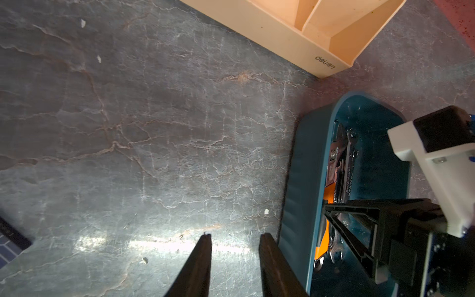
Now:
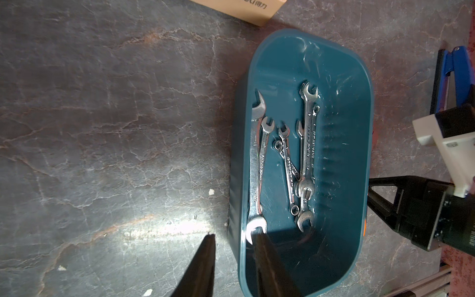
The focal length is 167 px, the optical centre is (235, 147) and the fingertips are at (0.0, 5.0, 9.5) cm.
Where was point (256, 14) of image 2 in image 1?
[324, 71]
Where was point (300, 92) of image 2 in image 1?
[344, 135]
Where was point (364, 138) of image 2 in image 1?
[403, 185]
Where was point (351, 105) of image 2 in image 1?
[389, 153]
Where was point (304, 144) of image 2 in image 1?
[344, 181]
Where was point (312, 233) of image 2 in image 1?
[345, 267]
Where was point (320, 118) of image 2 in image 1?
[358, 160]
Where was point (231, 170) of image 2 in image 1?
[286, 194]
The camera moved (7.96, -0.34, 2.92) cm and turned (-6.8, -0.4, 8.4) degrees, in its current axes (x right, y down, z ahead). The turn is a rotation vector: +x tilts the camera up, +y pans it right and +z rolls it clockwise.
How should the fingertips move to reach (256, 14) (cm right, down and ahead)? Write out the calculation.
In image 1: (324, 71)
Lens distortion: small
With the camera's turn undone = (324, 71) rotated by (6.8, 0.4, -8.4) degrees = (317, 32)
Disparity in x = 317 - 256 = 61 px
Pixels from centre = 317 - 235 = 82 px
Depth = (focal length * move right - pixels from centre * move ahead) / disparity = (167 * 7.96 - 82 * 2.92) / 61 = (1329.32 - 239.44) / 61 = 1089.88 / 61 = 17.9 cm
Right of the camera ≈ 2.3 cm
Down from the camera ≈ -13.4 cm
From the fingertips = (right, down, depth) - fingertips = (2.3, -13.4, 17.9) - (0.0, 5.0, 9.5) = (2.3, -18.4, 8.4) cm
Between the fingers? no
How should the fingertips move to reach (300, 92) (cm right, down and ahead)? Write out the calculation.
In image 1: (344, 135)
Lens distortion: small
With the camera's turn undone = (344, 135) rotated by (6.8, 0.4, -8.4) degrees = (344, 98)
Disparity in x = 344 - 300 = 44 px
Pixels from centre = 344 - 235 = 109 px
Depth = (focal length * move right - pixels from centre * move ahead) / disparity = (167 * 7.96 - 109 * 2.92) / 44 = (1329.32 - 318.28) / 44 = 1011.04 / 44 = 23.0 cm
Right of the camera ≈ 8.9 cm
Down from the camera ≈ -7.1 cm
From the fingertips = (right, down, depth) - fingertips = (8.9, -7.1, 23.0) - (0.0, 5.0, 9.5) = (8.9, -12.1, 13.5) cm
Between the fingers? no
